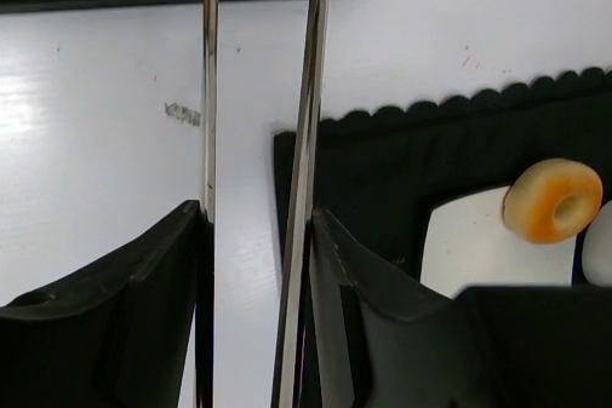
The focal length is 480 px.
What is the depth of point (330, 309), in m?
0.091
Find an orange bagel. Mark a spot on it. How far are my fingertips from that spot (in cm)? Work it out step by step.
Where the fingertips would meet: pixel (253, 214), depth ≈ 14.9 cm
Orange bagel: pixel (554, 201), depth ≈ 42.0 cm
Forward = object depth - fingertip depth = 42.0 - 14.9 = 27.1 cm
Right of the fingertips ≈ 25.7 cm
Down from the fingertips ≈ 2.0 cm
Total distance = √(forward² + right² + down²) = √(27.1² + 25.7² + 2.0²) = 37.4 cm
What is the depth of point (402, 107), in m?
0.404
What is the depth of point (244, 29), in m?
0.339
